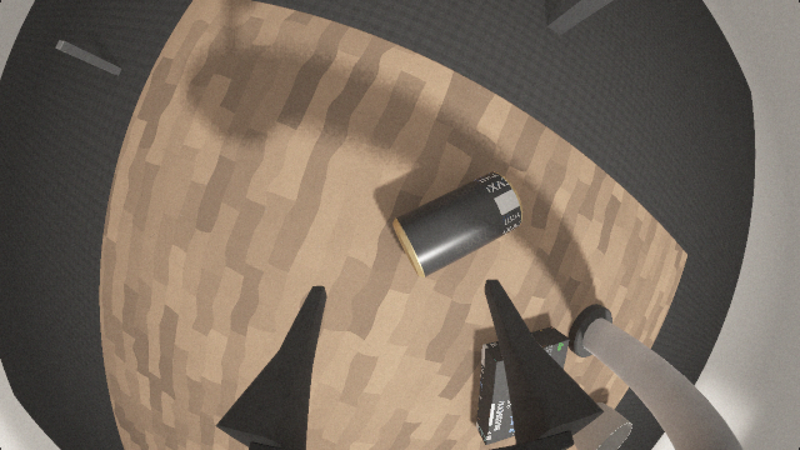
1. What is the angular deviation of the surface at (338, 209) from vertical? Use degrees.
Approx. 90 degrees
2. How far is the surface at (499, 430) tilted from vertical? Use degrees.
Approx. 90 degrees
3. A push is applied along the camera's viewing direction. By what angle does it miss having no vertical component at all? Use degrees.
Approx. 80 degrees
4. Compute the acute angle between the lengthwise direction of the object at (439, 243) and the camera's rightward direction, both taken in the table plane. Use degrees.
Approx. 25 degrees
